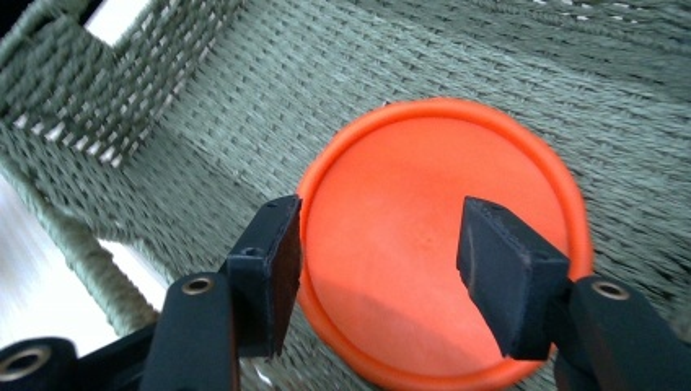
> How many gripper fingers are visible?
Two gripper fingers are visible.
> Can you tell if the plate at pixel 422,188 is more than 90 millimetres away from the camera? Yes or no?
yes
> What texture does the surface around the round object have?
A woven texture
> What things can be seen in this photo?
A round orange disc, a green-grey woven basket and two black gripper fingers are in view.
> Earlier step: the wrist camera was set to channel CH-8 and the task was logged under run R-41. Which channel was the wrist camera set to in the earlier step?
Channel CH-8
